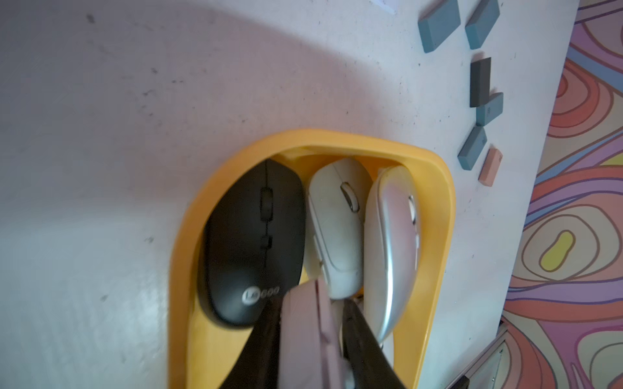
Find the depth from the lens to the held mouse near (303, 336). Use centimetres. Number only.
7.6
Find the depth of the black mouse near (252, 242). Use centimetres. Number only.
11.8
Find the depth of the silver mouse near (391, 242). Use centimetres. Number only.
12.1
